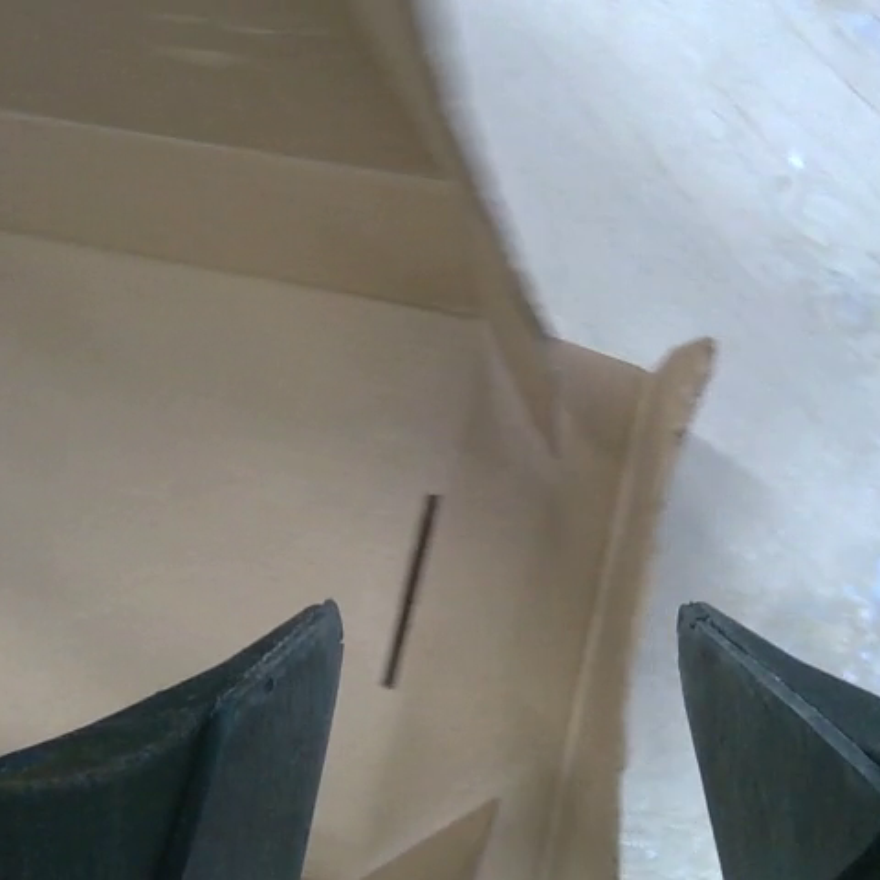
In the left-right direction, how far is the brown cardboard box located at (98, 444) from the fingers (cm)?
left 15.0
